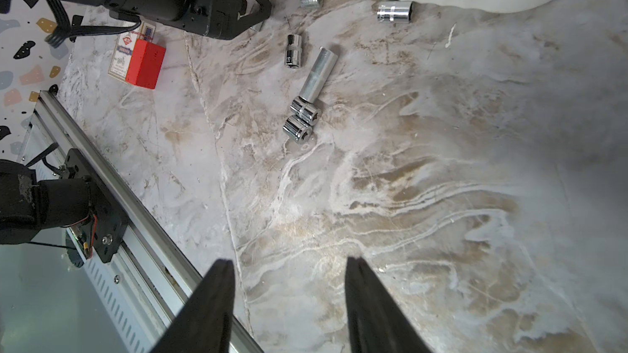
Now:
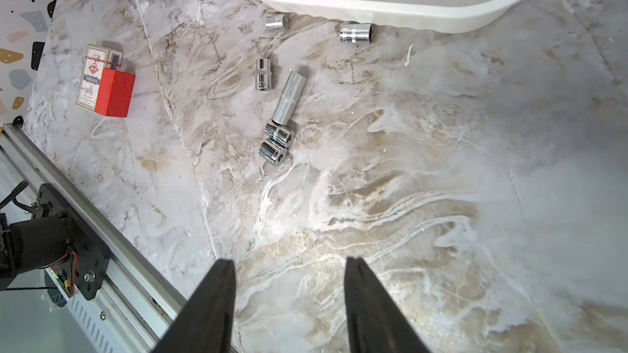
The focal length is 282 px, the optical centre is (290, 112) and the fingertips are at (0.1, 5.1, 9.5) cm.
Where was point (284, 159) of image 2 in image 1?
[308, 138]
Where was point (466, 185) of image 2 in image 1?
[505, 177]
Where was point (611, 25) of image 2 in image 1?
out of view
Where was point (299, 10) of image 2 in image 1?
out of view
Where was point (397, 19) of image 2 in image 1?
out of view
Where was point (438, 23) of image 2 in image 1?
out of view
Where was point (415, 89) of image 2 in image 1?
[455, 72]
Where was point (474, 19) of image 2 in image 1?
out of view
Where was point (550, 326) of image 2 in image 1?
[594, 338]
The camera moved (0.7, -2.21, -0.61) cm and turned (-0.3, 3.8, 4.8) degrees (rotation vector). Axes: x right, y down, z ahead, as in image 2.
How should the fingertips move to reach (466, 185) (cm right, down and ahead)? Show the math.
Match in image 1: (505, 177)
Lens distortion: small
Corrected for the turn = (505, 177) rotated by (0.3, -3.8, -4.8) degrees = (481, 156)
Parallax in y = 156 - 185 = -29 px
Pixels from centre = 156 - 112 = 44 px
Depth = (focal length · move down - pixels from centre · move ahead) / parallax = (282 · (-2.21) - 44 · (-0.61)) / (-29) = (-623.22 - (-26.84)) / (-29) = -596.38 / (-29) = 20.6 cm
Right of the camera ≈ 12.9 cm
Down from the camera ≈ 5.0 cm
From the fingertips = (right, down, depth) - fingertips = (12.9, 5.0, 20.6) - (0.1, 5.1, 9.5) = (12.8, -0.1, 11.1) cm
Is that point where the fingertips would close? no
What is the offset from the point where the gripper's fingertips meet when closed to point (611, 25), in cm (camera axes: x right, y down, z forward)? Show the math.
Match in image 1: out of view, so can't triangulate
Estimated depth ≈ 18.2 cm
Right of the camera ≈ 20.7 cm
Down from the camera ≈ -5.2 cm
From the fingertips = (right, down, depth) - fingertips = (20.7, -5.2, 18.2) - (0.1, 5.1, 9.5) = (20.6, -10.3, 8.7) cm
Is that point where the fingertips would close? no
